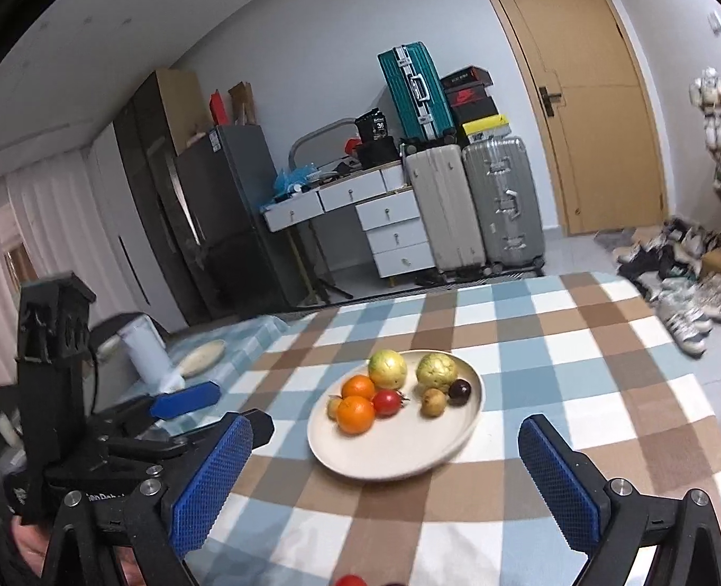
(1) Say the depth of the spot at (246, 106). Measure in feet.
Solution: 7.3
(2) Is the spot at (195, 225) more distant from the camera than 4 ft? Write 1 for yes and 0 for no.
Solution: 1
(3) Give me the range from the camera to the spot at (359, 279). Measure in feet.
Solution: 7.9
(4) Given 5 ft, is the spot at (308, 222) nearer the camera than that? Write 1 for yes and 0 for no.
Solution: 0
(5) distance camera the spot at (580, 140)
Measure in feet.
Solution: 5.5
